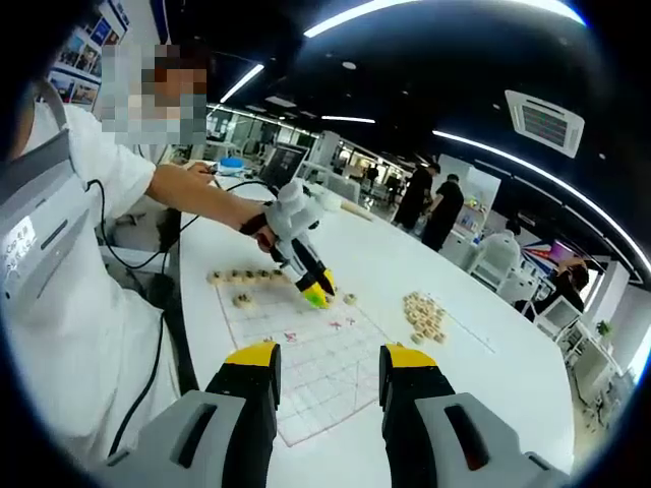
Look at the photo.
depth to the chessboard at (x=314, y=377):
9.3 in.
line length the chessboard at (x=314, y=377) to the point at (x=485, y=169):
229.7 in.
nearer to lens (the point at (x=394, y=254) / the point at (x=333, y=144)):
The point at (x=394, y=254).
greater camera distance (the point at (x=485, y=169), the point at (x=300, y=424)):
The point at (x=485, y=169).
